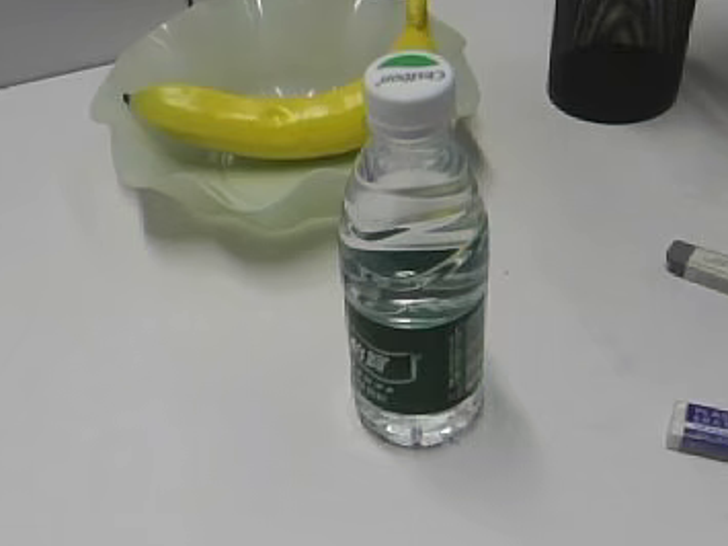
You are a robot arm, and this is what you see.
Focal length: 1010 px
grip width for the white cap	2.9 cm.
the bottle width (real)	5.3 cm.
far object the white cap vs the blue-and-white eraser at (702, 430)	The blue-and-white eraser.
